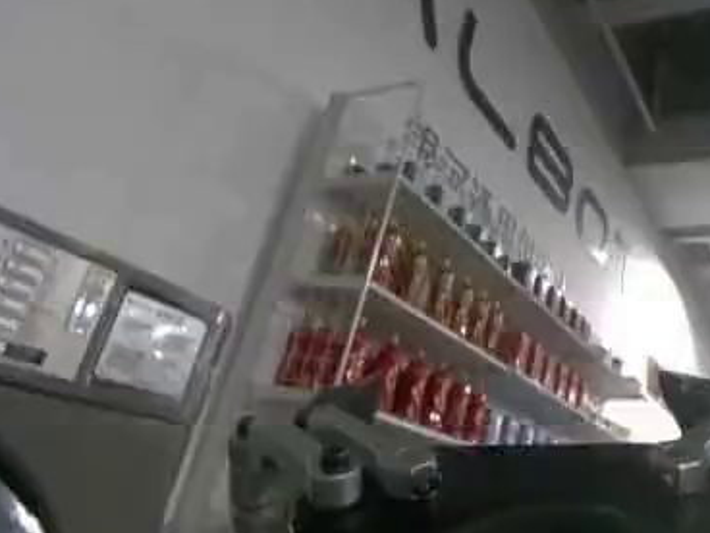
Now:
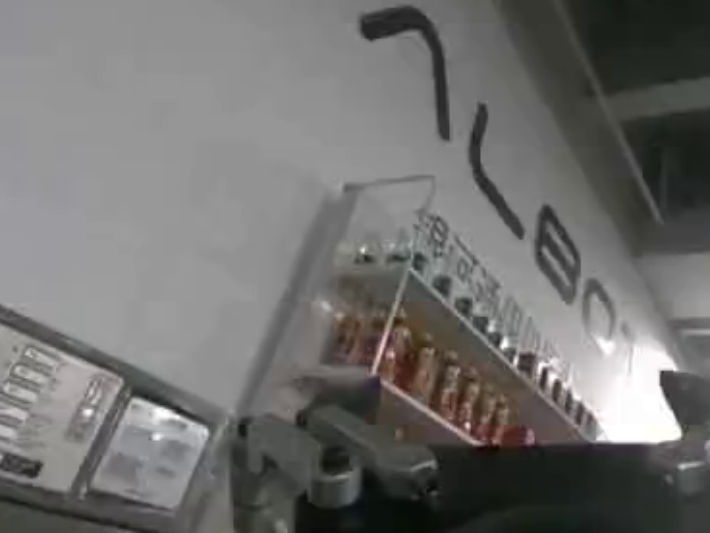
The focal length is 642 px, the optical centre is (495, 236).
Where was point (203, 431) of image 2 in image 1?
[201, 326]
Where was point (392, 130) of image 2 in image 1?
[377, 37]
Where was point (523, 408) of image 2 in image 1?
[518, 314]
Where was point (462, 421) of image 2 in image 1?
[457, 326]
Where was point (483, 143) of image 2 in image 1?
[471, 51]
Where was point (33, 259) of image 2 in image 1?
[20, 175]
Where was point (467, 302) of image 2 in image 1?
[460, 211]
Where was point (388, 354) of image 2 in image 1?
[382, 262]
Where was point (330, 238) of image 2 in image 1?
[319, 149]
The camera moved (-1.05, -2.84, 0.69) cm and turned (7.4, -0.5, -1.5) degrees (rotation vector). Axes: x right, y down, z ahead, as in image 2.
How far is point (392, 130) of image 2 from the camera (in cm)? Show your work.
In image 1: (377, 37)
Lens distortion: small
Corrected for the turn = (377, 37) rotated by (-7.4, 0.5, 1.5) degrees = (390, 122)
Disparity in y = 122 - 130 = -8 px, too small to triangulate
Depth ≈ 240.8 cm
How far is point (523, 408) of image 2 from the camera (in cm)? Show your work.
In image 1: (518, 314)
Lens distortion: small
Corrected for the turn = (518, 314) rotated by (-7.4, 0.5, 1.5) degrees = (521, 401)
Disparity in y = 401 - 408 = -7 px, too small to triangulate
Depth ≈ 259.2 cm
